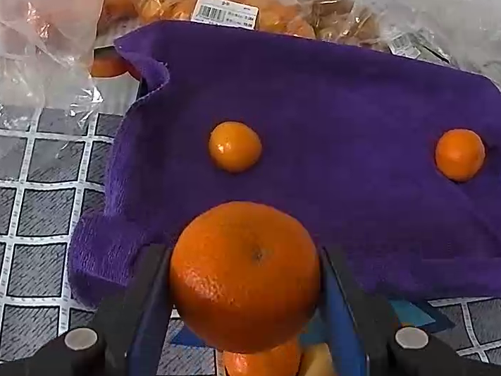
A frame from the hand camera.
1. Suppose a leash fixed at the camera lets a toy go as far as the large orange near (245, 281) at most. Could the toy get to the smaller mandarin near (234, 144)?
No.
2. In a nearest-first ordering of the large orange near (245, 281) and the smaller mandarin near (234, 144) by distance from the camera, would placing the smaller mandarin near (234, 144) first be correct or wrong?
Wrong.
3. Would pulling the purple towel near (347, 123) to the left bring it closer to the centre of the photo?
Yes.
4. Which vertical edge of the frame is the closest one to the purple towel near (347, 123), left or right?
Right.
